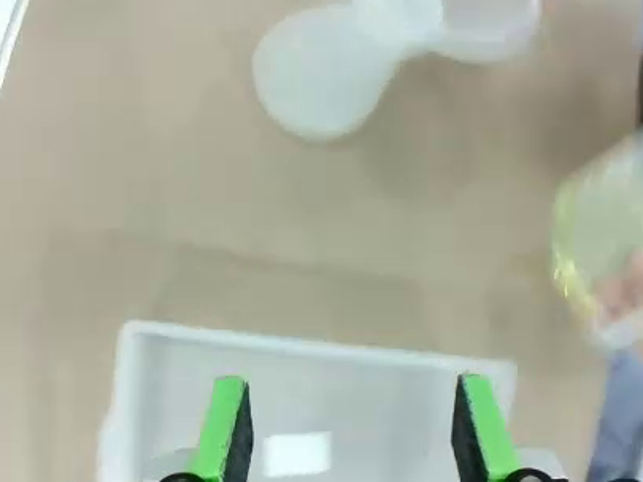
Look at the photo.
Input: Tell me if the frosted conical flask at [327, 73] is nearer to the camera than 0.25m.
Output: no
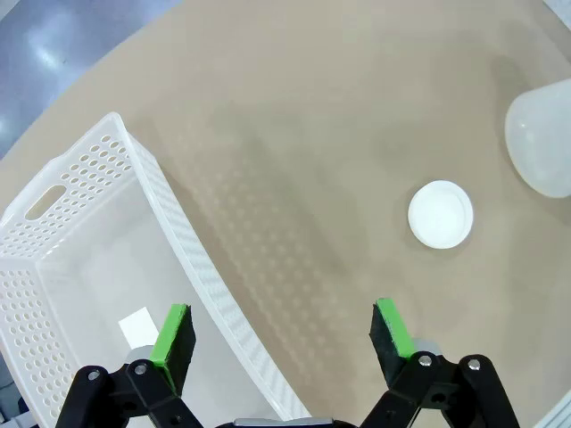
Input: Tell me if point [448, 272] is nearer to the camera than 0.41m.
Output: yes
